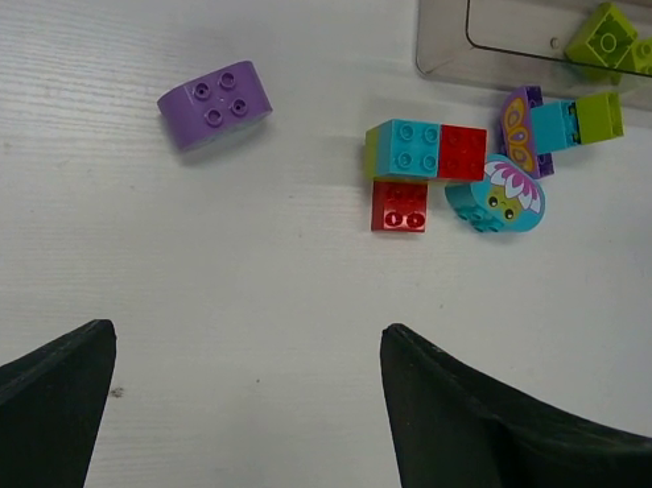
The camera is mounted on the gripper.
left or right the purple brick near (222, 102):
Left.
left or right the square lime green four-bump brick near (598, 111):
Right.
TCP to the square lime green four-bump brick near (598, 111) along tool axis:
22.1 cm.
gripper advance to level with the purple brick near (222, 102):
17.9 cm.
